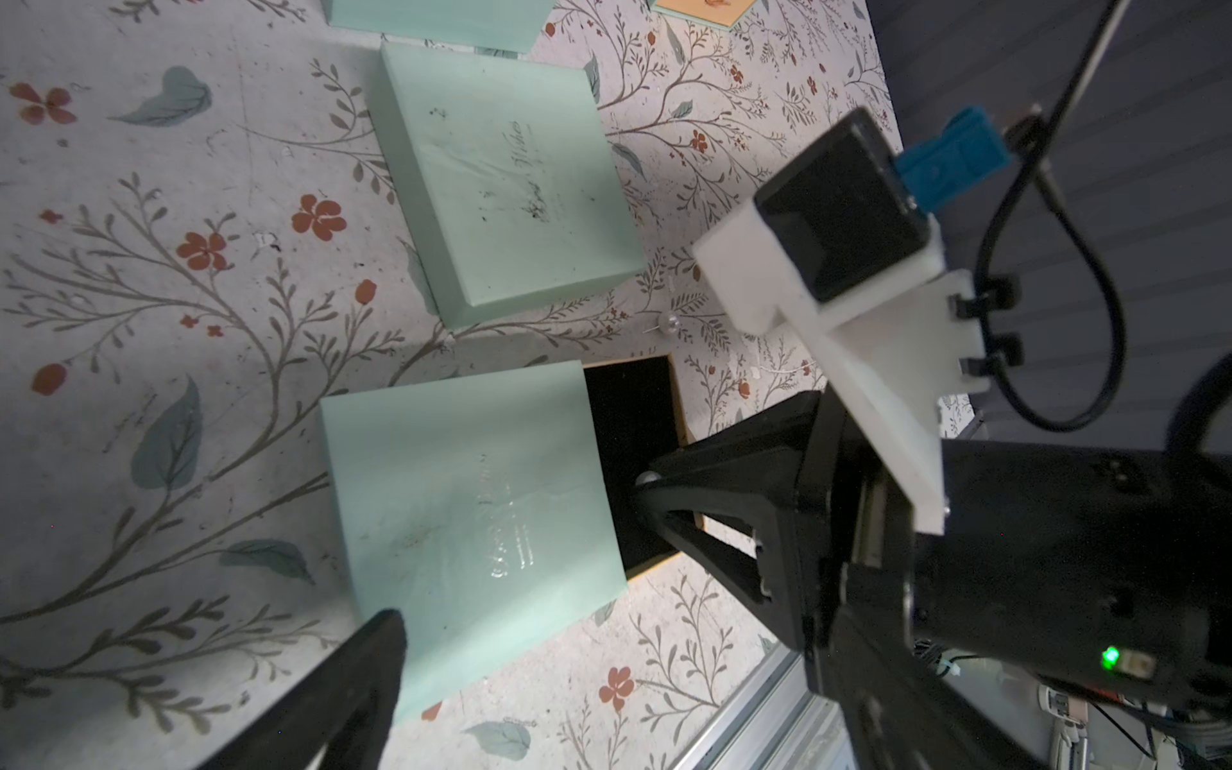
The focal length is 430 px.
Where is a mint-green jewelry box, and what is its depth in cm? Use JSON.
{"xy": [489, 126], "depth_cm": 17.0}
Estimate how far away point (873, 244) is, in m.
0.088
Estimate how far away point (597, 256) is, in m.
0.191
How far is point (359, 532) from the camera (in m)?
0.121
